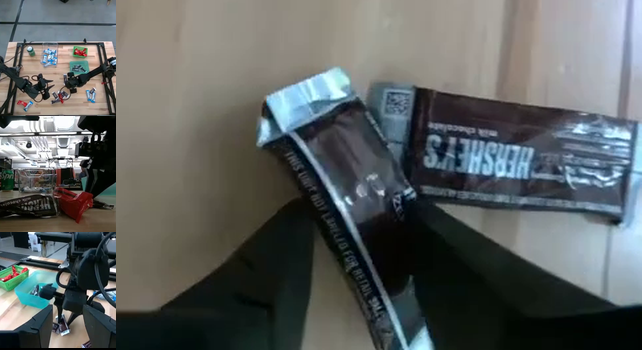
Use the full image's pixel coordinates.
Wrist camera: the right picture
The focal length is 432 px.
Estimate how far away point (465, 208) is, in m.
0.109
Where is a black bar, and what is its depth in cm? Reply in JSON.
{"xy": [344, 201], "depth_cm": 8.5}
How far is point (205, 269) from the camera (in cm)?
9.4
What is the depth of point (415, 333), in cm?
9.2
